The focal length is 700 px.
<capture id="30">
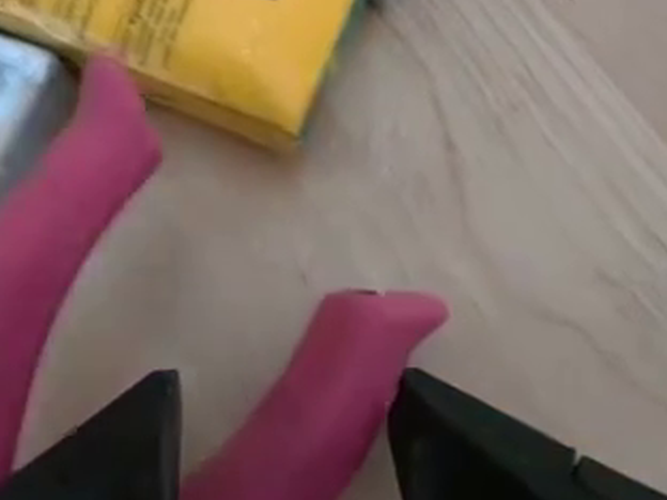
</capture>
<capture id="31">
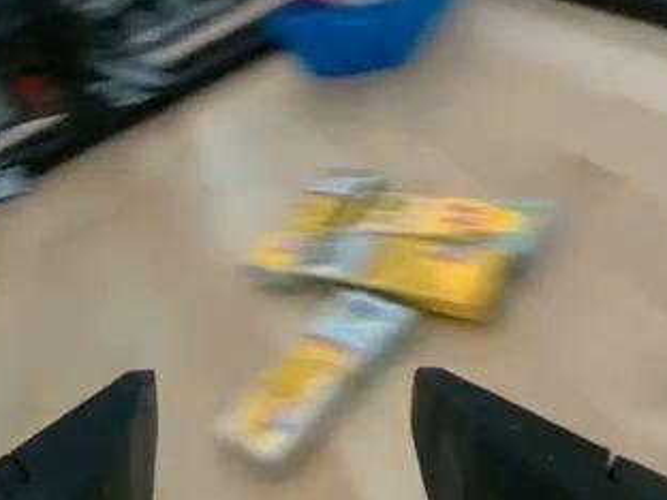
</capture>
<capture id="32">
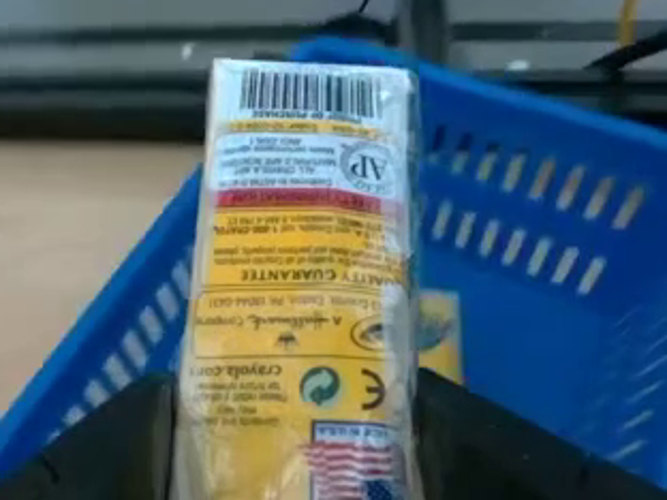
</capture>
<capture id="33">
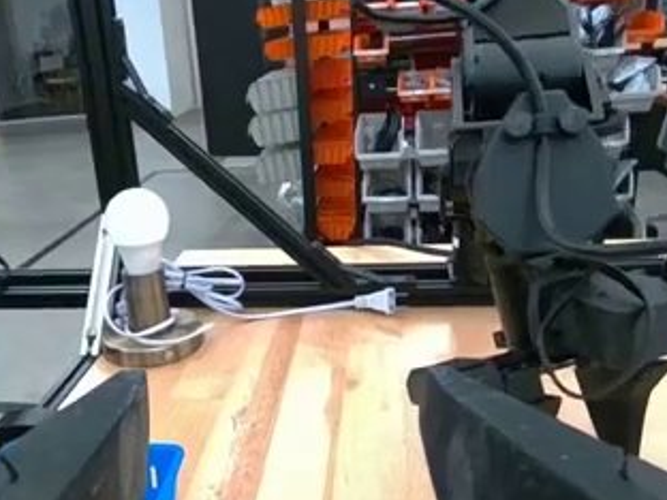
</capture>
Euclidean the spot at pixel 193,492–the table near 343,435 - 12 cm
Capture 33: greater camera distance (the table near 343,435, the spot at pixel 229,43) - the spot at pixel 229,43
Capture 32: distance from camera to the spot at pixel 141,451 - 8 cm
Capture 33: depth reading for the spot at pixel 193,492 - 46 cm
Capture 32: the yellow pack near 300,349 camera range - 9 cm
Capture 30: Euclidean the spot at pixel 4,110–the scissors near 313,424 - 7 cm
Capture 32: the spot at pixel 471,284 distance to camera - 22 cm
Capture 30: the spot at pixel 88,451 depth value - 7 cm
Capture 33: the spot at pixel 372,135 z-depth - 273 cm
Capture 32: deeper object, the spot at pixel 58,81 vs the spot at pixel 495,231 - the spot at pixel 58,81
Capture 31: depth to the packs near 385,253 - 37 cm
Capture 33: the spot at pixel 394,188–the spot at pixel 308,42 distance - 64 cm
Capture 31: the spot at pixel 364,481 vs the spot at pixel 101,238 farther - the spot at pixel 101,238
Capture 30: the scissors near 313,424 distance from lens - 10 cm
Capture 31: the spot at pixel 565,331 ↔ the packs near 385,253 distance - 9 cm
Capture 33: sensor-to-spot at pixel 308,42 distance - 264 cm
